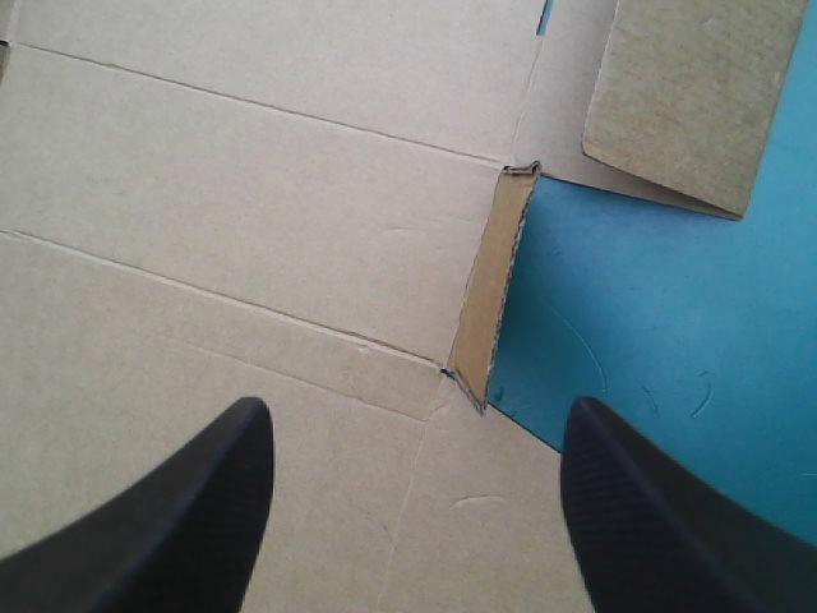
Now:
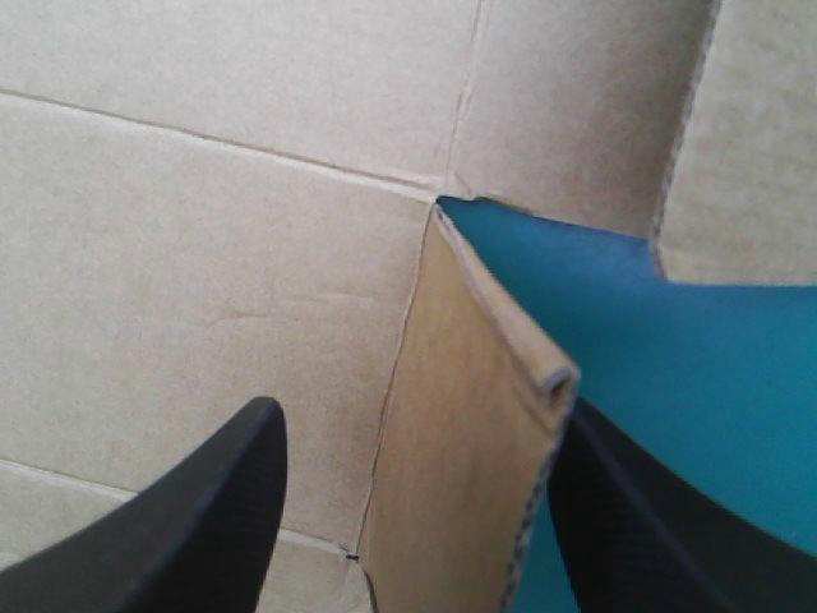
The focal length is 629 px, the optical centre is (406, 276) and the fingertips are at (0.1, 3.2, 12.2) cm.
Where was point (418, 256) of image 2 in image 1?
[492, 197]
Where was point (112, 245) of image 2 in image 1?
[334, 189]
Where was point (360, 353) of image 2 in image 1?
[458, 249]
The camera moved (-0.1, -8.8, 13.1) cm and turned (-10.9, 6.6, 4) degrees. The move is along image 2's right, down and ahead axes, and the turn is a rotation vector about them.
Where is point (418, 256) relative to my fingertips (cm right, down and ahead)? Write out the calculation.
In image 1: (492, 197)
Lens distortion: small
Corrected for the turn = (492, 197) rotated by (10.9, -6.6, -4) degrees = (411, 69)
Disparity in y = 69 - 256 = -187 px
Pixels from centre = 69 - 276 = -207 px
Depth = (focal length * move down - pixels from centre * move ahead) / disparity = (629 * (-8.8) - (-207) * 13.1) / (-187) = (-5535.2 - (-2711.7)) / (-187) = -2823.5 / (-187) = 15.1 cm
Right of the camera = (x - centre x) * depth / focal length = (418 - 406) * 15.1 / 629 = 0.3 cm
Down from the camera = (y - centre y) * depth / focal length = (256 - 276) * 15.1 / 629 = -0.5 cm
Offset = (right, down, depth) - fingertips = (0.3, -0.5, 15.1) - (0.1, 3.2, 12.2) = (0.2, -3.7, 2.9) cm
If I closed now, would that point be between the fingertips? no
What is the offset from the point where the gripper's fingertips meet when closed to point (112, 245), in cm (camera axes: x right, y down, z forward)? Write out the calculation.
In image 1: (334, 189)
Lens distortion: small
Corrected for the turn = (334, 189) rotated by (10.9, -6.6, -4) degrees = (243, 67)
Disparity in y = 67 - 245 = -178 px
Pixels from centre = 67 - 276 = -209 px
Depth = (focal length * move down - pixels from centre * move ahead) / disparity = (629 * (-8.8) - (-209) * 13.1) / (-178) = (-5535.2 - (-2737.9)) / (-178) = -2797.3 / (-178) = 15.7 cm
Right of the camera = (x - centre x) * depth / focal length = (112 - 406) * 15.7 / 629 = -7.3 cm
Down from the camera = (y - centre y) * depth / focal length = (245 - 276) * 15.7 / 629 = -0.8 cm
Offset = (right, down, depth) - fingertips = (-7.3, -0.8, 15.7) - (0.1, 3.2, 12.2) = (-7.4, -4.0, 3.5) cm
If I closed now, would that point be between the fingertips? no
